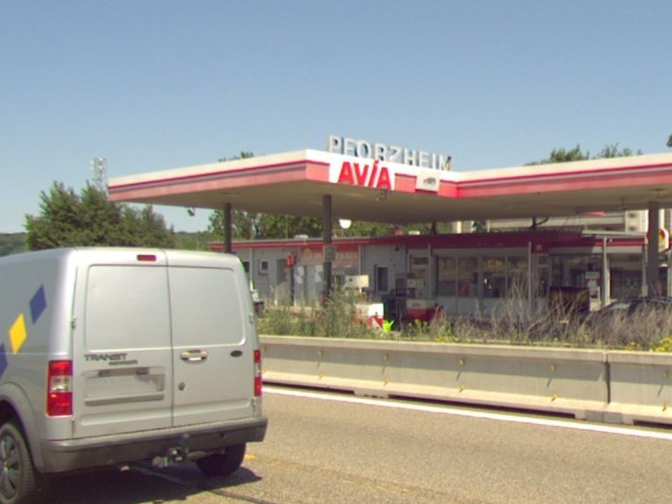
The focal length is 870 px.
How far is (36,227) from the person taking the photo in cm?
6200

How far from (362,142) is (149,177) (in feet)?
29.9

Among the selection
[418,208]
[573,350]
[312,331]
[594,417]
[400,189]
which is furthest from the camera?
[418,208]

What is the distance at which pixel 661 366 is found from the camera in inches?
351

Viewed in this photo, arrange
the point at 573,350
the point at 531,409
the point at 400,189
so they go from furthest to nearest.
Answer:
the point at 400,189 > the point at 573,350 > the point at 531,409

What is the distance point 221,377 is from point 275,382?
42 centimetres

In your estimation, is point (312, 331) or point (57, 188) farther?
point (57, 188)

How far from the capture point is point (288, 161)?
25552mm

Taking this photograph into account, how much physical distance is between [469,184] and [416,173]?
1.96m

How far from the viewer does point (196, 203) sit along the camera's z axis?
109 ft

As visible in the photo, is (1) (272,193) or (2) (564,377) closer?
(2) (564,377)

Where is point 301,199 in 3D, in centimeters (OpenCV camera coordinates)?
(-111, -175, 3064)

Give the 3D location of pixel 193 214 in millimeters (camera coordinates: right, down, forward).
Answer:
(-5521, -1426, 36184)

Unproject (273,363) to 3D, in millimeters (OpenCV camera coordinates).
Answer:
(-404, 731, 5982)

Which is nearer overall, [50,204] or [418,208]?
[418,208]

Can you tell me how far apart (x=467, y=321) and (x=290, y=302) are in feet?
21.1

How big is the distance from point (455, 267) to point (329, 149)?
17860 millimetres

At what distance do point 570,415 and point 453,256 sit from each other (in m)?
29.8

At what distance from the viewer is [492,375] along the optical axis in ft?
35.6

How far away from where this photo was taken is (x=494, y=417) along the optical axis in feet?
33.4

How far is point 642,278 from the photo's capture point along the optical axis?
3293 cm

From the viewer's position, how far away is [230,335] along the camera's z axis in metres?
5.85

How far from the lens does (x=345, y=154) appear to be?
26172 mm
